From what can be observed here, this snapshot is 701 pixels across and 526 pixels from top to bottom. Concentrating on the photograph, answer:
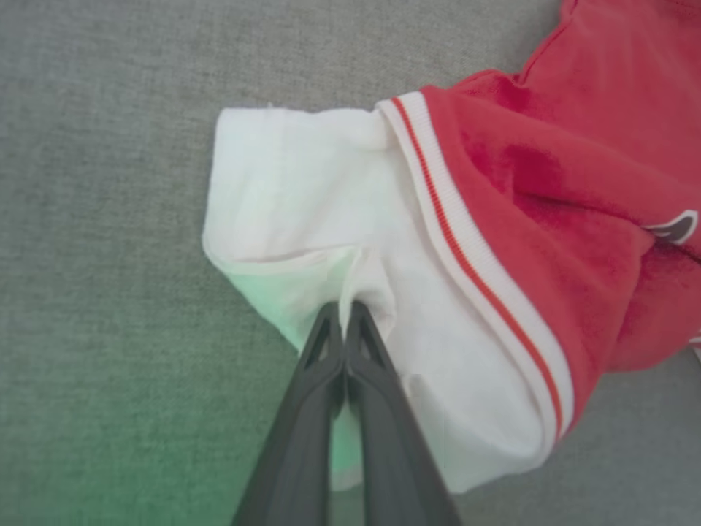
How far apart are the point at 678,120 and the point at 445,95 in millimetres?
124

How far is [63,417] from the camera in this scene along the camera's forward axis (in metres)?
0.08

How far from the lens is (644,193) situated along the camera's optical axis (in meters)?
0.12

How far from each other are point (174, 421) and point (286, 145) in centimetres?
7.7

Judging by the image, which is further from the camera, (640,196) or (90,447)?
(640,196)

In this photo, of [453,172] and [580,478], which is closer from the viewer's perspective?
[453,172]

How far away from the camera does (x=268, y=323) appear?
0.10 meters

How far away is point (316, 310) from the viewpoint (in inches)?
3.54

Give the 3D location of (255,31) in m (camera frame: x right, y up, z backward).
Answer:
(-0.030, 0.074, -0.110)

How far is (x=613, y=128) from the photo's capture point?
0.14 meters

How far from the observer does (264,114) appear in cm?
9.7

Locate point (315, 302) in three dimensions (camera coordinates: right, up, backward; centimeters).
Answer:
(-0.9, -1.0, -9.0)

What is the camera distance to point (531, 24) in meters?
0.15

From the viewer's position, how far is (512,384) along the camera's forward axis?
95 millimetres

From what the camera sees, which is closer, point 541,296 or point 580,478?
point 541,296

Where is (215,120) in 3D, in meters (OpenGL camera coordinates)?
(-0.039, 0.041, -0.102)

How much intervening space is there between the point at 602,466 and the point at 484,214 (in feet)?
0.39

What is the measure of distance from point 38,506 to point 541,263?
14.3cm

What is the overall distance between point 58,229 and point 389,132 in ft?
0.30

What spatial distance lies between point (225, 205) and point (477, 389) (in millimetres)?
82

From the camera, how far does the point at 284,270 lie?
9.0 cm
